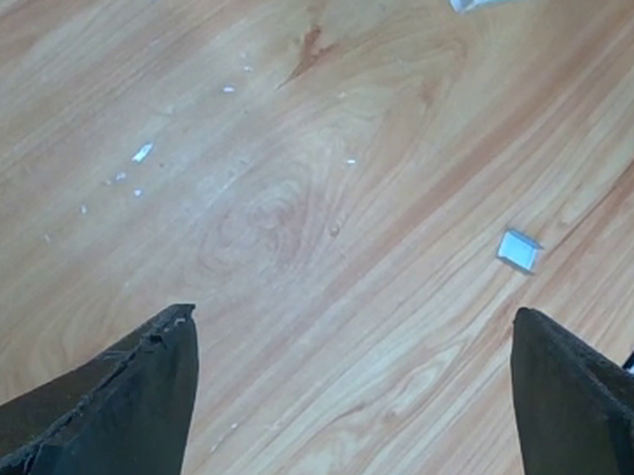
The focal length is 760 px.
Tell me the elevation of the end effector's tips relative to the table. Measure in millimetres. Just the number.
124
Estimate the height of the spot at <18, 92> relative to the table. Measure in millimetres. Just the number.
0
